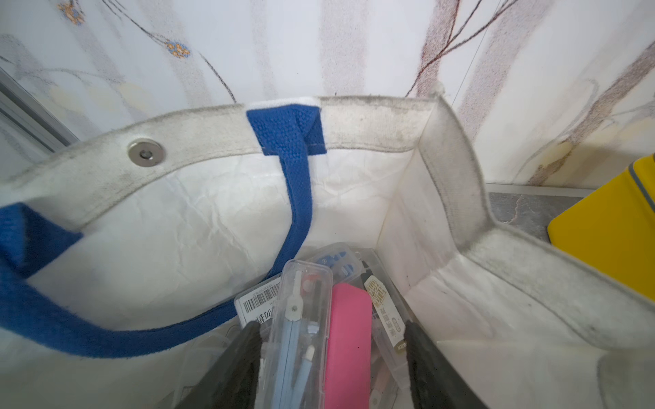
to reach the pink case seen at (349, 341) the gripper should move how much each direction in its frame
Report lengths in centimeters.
About 1.3 cm right, 9.8 cm down and 6.1 cm forward.
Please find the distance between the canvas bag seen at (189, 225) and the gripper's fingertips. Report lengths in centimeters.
It's 11.8 cm.
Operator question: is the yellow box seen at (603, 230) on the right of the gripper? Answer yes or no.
Yes.
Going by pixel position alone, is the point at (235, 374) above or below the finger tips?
The point at (235, 374) appears below the finger tips in the photo.
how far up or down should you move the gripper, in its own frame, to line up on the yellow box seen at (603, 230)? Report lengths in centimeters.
In the gripper's own frame, the vertical correction needed to align with the yellow box seen at (603, 230) is 5.9 cm down.
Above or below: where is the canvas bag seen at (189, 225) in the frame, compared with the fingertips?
The canvas bag seen at (189, 225) appears above the fingertips in the frame.
